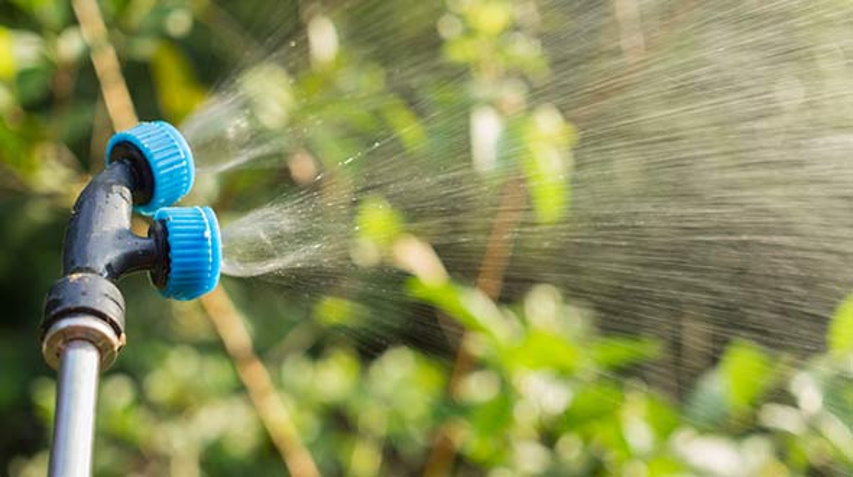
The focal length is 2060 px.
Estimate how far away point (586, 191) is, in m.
0.730
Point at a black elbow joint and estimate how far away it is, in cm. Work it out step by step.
Position in the image: (126, 252)
Edge pixels: (54, 362), (184, 139)
Span in the image = sqrt((184 - 54)**2 + (362 - 139)**2) = 258 px
Actual span ~ 6.1 cm
Distance from the camera = focal length * actual span / span in the image = 2060 * 6.1 / 258 = 48.7 cm
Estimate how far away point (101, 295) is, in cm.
46.6
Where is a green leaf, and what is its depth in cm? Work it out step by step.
Position in the image: (548, 162)
Edge pixels: (547, 106), (550, 223)
Span in the image = sqrt((550 - 547)**2 + (223 - 106)**2) = 117 px
Actual span ~ 3.9 cm
Distance from the camera = focal length * actual span / span in the image = 2060 * 3.9 / 117 = 68.7 cm
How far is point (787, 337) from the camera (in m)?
0.726
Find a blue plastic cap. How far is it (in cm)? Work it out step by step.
Position in the image: (191, 250)
Edge pixels: (190, 207), (193, 298)
Span in the image = sqrt((193 - 190)**2 + (298 - 207)**2) = 91 px
Actual span ~ 2.2 cm
Distance from the camera = focal length * actual span / span in the image = 2060 * 2.2 / 91 = 49.8 cm
